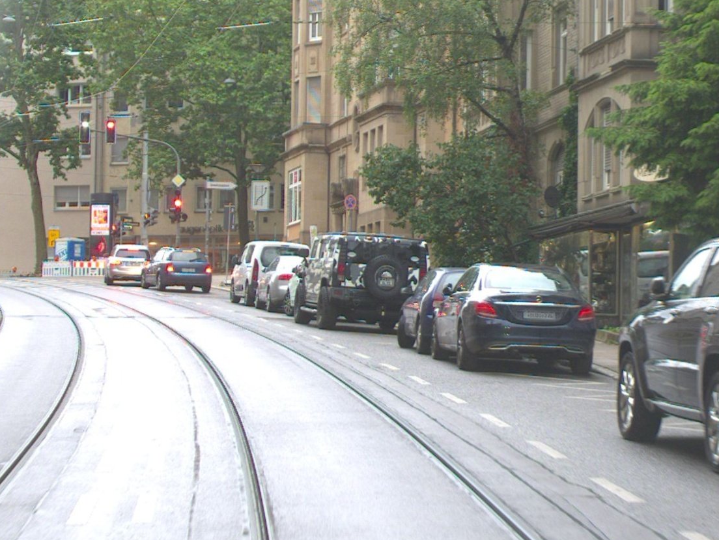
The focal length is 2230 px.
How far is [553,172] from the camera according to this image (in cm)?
5359

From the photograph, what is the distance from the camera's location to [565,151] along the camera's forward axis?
184 ft

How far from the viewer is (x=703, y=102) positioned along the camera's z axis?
37.0 m

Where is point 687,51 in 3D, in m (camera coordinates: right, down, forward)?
(5.60, -3.69, 38.03)

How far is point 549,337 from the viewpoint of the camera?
94.8 ft

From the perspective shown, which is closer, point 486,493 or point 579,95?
point 486,493

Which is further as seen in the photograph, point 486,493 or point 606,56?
point 606,56

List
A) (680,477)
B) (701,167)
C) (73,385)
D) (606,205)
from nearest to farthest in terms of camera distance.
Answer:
1. (680,477)
2. (73,385)
3. (701,167)
4. (606,205)

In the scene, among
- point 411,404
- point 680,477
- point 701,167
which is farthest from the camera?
point 701,167

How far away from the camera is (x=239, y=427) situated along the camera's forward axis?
781 inches

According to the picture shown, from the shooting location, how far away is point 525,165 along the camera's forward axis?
169 ft

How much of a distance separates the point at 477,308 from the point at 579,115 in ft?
92.7

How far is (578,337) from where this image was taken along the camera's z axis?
95.0ft

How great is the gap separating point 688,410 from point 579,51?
40698 mm

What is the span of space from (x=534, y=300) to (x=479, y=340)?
1.24m

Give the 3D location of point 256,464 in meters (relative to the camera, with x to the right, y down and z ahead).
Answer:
(-0.78, 1.45, 16.79)

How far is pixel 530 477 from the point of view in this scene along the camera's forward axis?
51.7 feet

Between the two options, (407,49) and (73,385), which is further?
(407,49)

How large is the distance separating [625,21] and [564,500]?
3584 cm

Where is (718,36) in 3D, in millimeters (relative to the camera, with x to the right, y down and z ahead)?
(6132, -3951, 38058)

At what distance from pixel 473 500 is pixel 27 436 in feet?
19.7

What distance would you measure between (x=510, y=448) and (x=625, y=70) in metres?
31.4

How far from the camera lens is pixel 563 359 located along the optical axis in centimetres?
2996
